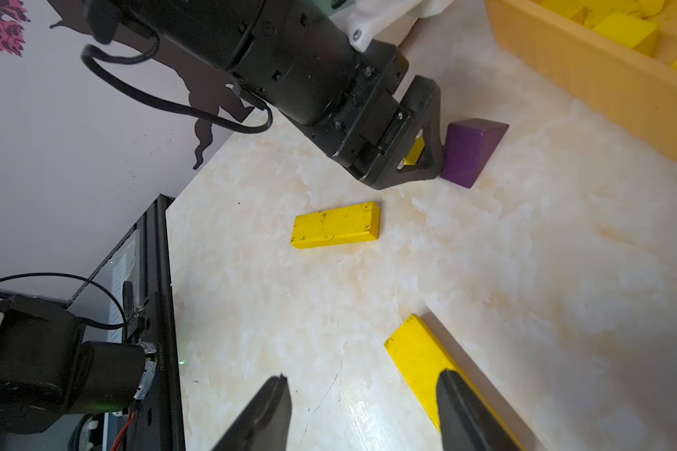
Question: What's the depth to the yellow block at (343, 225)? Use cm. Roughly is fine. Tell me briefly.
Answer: I'd say 25 centimeters.

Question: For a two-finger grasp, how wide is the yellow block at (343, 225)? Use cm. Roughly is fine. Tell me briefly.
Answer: roughly 3 centimeters

